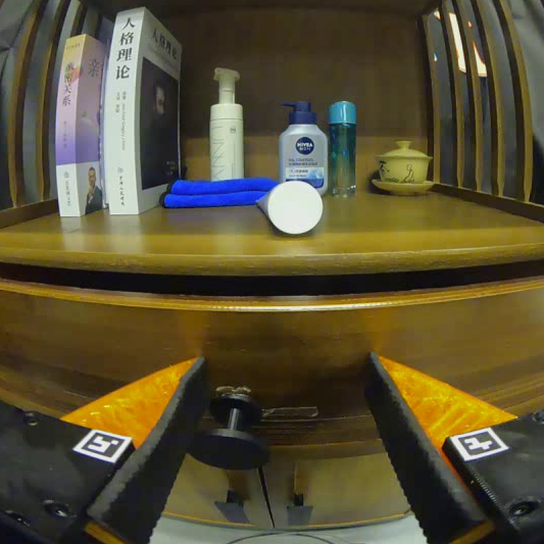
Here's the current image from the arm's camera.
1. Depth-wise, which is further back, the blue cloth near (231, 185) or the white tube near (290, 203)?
blue cloth
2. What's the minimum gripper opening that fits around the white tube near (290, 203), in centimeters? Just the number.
4.0
